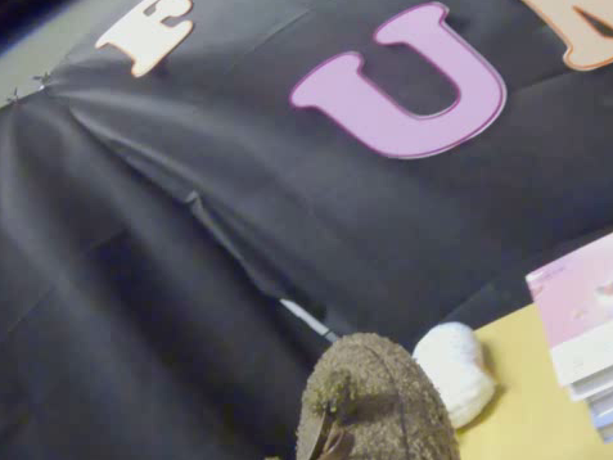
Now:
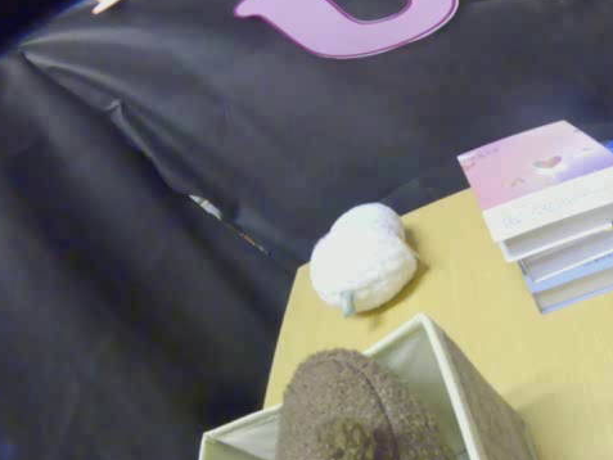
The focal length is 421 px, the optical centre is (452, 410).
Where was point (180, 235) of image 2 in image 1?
[275, 341]
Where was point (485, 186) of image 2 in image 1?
[551, 318]
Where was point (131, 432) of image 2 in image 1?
out of view
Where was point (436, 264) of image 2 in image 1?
[511, 385]
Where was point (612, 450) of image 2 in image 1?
out of view
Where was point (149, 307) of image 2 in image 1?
[248, 410]
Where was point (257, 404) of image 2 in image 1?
out of view
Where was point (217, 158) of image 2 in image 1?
[301, 265]
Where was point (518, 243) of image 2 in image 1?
[583, 384]
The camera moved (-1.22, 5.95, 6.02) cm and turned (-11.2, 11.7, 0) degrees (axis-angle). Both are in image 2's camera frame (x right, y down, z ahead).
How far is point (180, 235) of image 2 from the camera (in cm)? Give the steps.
In image 1: (275, 341)
Lens distortion: too large to triangulate
Depth by eye ~ 55.6 cm
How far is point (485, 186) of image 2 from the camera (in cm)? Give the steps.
In image 1: (551, 318)
Lens distortion: too large to triangulate
Depth by eye ~ 39.9 cm
